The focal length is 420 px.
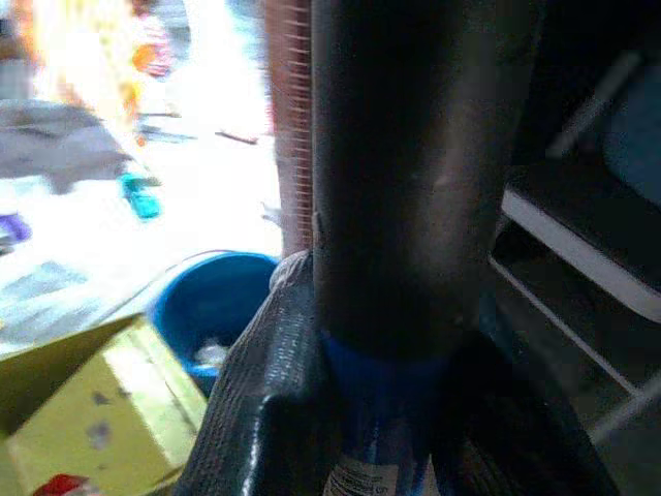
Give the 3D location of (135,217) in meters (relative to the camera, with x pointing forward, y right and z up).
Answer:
(1.265, -0.593, 0.074)

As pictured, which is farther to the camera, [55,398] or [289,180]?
[289,180]

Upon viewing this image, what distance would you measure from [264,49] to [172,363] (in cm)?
56.0

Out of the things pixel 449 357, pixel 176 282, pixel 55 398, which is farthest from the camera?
pixel 176 282

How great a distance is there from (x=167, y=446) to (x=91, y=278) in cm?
70.4

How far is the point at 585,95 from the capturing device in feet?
2.812

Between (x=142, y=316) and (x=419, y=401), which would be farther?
(x=142, y=316)

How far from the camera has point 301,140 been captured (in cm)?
76.4

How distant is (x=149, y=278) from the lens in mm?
1094

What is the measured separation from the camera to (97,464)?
530 millimetres

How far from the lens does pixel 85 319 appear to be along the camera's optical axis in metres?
0.993

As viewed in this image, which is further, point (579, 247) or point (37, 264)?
point (37, 264)

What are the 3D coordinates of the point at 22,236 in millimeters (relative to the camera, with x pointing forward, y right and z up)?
(1194, -883, 17)

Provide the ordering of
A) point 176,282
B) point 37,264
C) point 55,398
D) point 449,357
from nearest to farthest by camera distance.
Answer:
point 449,357 → point 55,398 → point 176,282 → point 37,264

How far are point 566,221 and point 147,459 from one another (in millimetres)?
693

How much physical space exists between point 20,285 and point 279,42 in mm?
907

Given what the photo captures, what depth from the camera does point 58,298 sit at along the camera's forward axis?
104.1 centimetres

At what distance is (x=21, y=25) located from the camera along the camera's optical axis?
1.095 meters

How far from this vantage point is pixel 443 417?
0.217ft

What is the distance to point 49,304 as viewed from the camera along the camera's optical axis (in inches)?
40.33

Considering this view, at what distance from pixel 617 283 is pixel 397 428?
0.660 metres

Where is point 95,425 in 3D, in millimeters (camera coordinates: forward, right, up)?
(560, -317, -243)
